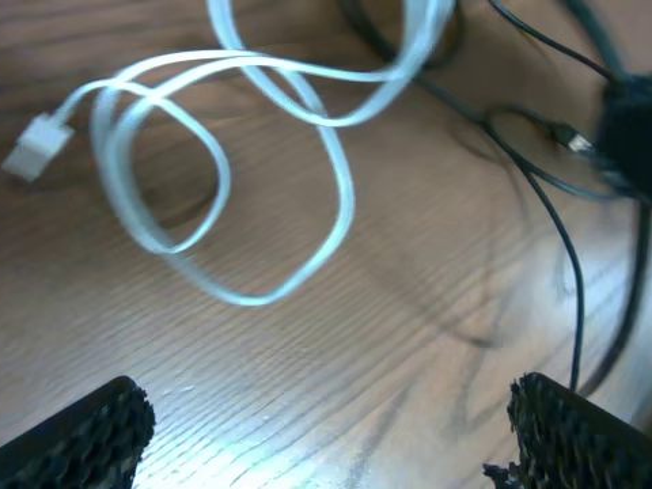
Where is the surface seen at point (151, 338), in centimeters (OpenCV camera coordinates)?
(-7.9, 4.3, 20.0)

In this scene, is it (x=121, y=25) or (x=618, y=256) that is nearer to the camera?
(x=121, y=25)

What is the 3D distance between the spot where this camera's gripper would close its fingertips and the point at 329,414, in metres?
0.153

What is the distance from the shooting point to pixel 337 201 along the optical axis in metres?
0.255

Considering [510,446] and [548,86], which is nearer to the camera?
[510,446]

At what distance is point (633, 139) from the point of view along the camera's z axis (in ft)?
0.316

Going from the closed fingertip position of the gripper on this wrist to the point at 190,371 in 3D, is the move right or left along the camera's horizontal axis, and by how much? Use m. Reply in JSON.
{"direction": "left", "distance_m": 0.063}

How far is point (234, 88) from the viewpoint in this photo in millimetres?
233

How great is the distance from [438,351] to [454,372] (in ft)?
0.063

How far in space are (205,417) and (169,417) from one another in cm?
1.7

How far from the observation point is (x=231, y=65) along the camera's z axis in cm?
23.4

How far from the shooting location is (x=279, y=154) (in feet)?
0.791

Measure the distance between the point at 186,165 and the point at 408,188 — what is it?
136 millimetres

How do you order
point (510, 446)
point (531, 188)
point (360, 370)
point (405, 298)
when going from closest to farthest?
point (360, 370) → point (405, 298) → point (510, 446) → point (531, 188)

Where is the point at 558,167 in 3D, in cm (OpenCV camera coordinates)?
(19.1, -6.3, 35.8)

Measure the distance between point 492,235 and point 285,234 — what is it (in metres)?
0.158

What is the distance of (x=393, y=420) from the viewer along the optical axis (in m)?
0.255

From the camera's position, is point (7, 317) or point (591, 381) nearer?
point (7, 317)

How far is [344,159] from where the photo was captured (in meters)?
0.261

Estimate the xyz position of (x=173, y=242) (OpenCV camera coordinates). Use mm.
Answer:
(-72, -1, 209)

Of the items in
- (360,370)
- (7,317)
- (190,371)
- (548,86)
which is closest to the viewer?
(7,317)

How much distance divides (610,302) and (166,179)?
364 mm

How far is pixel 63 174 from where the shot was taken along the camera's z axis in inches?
7.52

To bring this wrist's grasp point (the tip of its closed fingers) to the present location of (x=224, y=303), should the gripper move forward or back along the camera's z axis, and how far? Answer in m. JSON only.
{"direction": "forward", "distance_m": 0.122}

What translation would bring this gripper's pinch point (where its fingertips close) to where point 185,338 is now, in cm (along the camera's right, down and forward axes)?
(-6.6, 1.0, 11.1)

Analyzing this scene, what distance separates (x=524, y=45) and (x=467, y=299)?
22.1 centimetres

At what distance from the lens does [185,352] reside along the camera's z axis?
0.676ft
